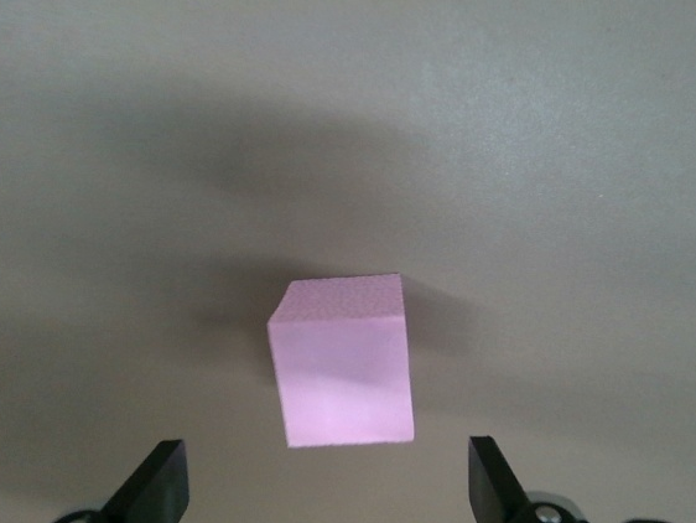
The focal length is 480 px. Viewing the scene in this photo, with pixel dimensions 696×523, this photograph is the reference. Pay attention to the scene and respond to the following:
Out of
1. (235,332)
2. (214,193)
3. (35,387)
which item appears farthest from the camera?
(35,387)

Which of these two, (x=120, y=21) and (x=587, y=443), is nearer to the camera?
(x=120, y=21)

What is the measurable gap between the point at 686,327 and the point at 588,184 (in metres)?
0.098

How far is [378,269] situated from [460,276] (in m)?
0.043

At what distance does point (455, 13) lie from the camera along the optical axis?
21.7cm

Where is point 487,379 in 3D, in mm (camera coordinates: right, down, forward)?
(78, 67, 266)

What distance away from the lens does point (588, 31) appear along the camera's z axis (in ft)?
0.703

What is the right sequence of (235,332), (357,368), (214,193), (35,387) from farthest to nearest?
1. (35,387)
2. (235,332)
3. (214,193)
4. (357,368)

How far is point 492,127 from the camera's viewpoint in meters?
0.229

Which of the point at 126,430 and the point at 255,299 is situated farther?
the point at 126,430

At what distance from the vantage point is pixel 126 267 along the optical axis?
26.5cm

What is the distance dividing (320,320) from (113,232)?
0.132 metres

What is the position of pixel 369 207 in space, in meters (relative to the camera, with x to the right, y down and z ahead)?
(0.011, -0.027, 0.245)

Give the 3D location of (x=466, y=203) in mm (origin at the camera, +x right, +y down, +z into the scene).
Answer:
(60, -29, 240)

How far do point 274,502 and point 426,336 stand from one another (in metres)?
0.149

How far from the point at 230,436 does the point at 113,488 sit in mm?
93

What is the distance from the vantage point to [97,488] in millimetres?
310

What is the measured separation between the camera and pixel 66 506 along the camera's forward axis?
12.48 inches

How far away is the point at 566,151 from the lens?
0.752 ft

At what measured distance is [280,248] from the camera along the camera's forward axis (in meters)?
0.255

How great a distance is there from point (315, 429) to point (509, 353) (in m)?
0.115

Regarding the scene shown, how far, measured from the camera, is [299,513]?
303mm

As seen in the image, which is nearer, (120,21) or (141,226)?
(120,21)
